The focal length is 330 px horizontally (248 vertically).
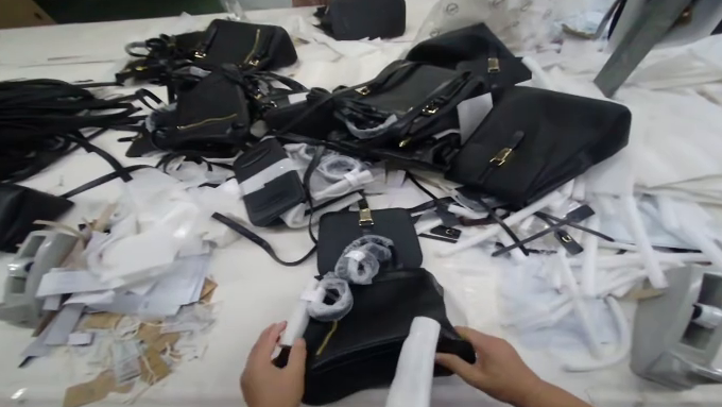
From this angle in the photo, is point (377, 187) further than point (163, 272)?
Yes

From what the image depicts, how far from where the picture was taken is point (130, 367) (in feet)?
1.811

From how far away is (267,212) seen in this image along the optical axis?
671 millimetres

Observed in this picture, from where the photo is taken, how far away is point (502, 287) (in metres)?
0.563

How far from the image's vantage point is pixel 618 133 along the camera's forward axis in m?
0.557

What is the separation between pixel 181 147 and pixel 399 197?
56.6cm

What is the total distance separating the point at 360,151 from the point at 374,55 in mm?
513

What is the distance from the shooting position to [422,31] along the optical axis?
3.092 ft

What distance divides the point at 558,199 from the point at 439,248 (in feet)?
0.845

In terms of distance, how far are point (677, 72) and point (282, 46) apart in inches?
41.17

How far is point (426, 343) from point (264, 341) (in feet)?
0.739

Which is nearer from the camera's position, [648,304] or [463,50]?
[648,304]

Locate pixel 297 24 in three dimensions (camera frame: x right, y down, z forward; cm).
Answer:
(-22.1, -82.9, 121.0)

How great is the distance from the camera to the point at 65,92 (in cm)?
103.6

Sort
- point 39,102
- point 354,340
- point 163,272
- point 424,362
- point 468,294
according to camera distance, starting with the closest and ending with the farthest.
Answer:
point 424,362 → point 354,340 → point 468,294 → point 163,272 → point 39,102

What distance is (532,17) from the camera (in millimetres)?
880

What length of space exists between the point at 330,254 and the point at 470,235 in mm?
276

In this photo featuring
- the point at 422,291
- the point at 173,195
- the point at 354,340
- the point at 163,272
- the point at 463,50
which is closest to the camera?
the point at 354,340

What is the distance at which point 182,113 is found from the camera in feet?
2.914

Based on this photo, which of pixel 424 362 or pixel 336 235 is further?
pixel 336 235

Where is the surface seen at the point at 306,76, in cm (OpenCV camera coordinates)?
(-16.0, -49.6, 101.3)

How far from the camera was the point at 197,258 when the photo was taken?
663 millimetres

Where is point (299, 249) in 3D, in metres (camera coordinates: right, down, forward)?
(-0.120, 0.119, 0.648)
